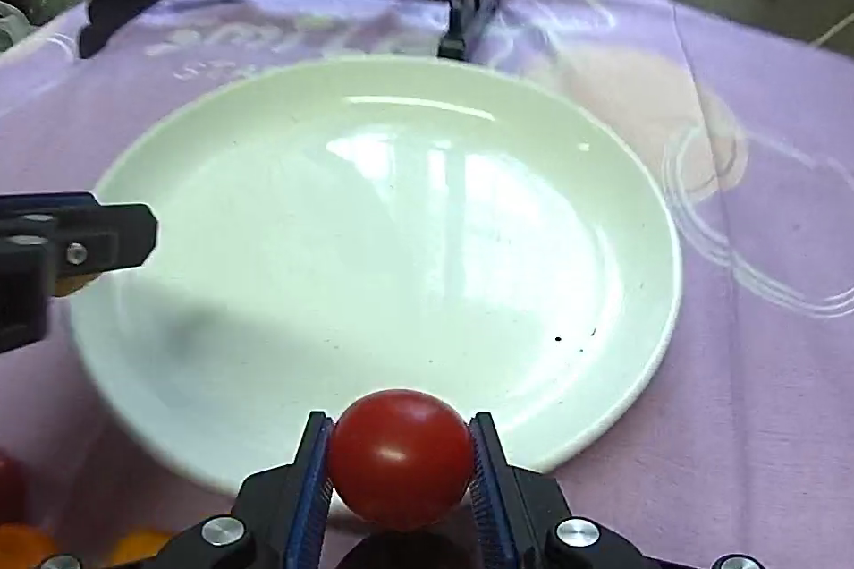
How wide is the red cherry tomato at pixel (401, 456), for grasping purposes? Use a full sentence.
The red cherry tomato at pixel (401, 456) is roughly 2.9 centimetres across.
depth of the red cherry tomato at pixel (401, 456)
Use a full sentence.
The z-distance from the camera to the red cherry tomato at pixel (401, 456) is 10.0 centimetres.
